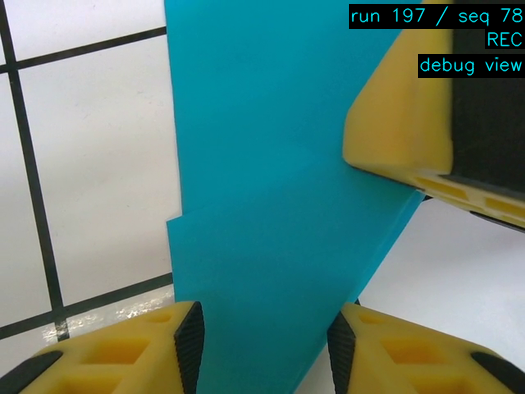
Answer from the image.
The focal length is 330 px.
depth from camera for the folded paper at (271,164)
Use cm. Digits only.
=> 12.3
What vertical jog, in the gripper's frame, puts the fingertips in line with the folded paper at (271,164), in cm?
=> up: 2.9
